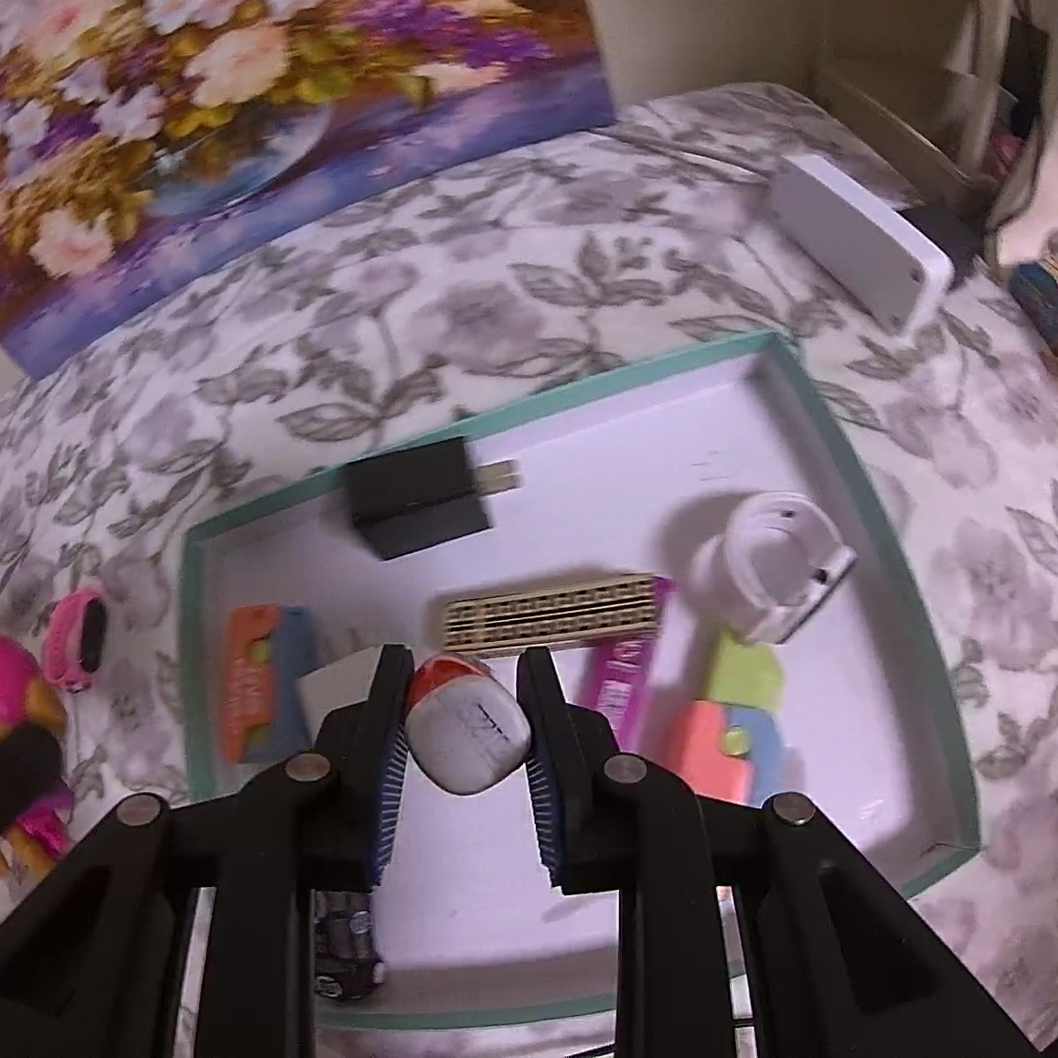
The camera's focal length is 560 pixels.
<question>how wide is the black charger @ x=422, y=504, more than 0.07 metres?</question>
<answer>no</answer>
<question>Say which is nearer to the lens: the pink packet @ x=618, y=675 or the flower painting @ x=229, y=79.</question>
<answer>Pretty sure it's the pink packet.</answer>
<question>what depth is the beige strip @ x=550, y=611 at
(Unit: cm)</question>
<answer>About 19.5 centimetres from the camera.</answer>
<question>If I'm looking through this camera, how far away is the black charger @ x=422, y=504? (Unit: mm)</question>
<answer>Close to 210 millimetres.</answer>
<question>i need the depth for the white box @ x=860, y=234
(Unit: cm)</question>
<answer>The camera is 20.5 centimetres from the white box @ x=860, y=234.</answer>
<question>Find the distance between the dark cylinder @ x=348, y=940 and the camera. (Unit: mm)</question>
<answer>165 millimetres.</answer>
